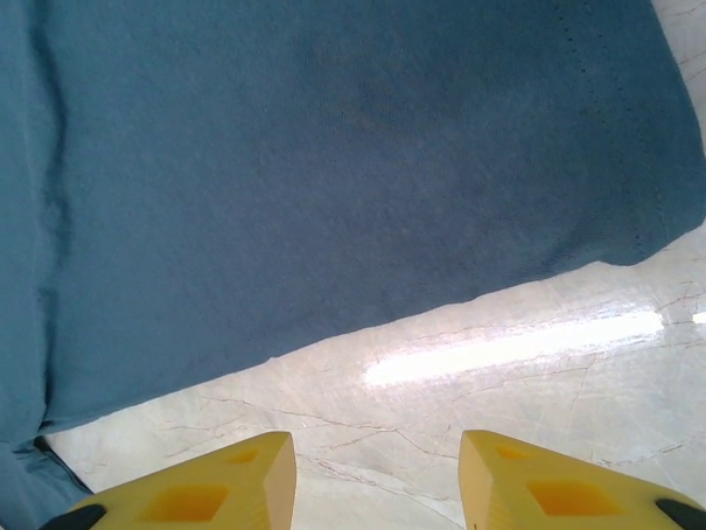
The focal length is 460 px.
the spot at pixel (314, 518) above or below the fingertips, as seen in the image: below
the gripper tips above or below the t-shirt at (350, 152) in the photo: below
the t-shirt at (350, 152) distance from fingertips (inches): 4
